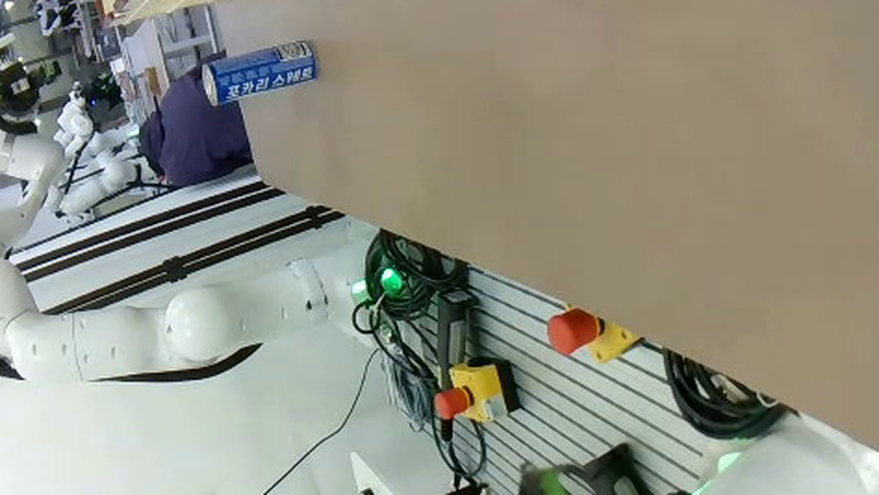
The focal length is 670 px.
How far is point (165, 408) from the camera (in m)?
1.756
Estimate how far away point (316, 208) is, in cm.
183.2
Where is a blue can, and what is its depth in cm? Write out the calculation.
Position in the image: (258, 75)
Edge pixels: (204, 87), (315, 57)
Span in the image = √((315 - 204)² + (87 - 57)²) = 115 px
True span ≈ 14.0 cm
Distance from the camera = focal length · true span / span in the image = 670 · 14.0 / 115 = 81.6 cm
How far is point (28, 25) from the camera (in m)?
7.027
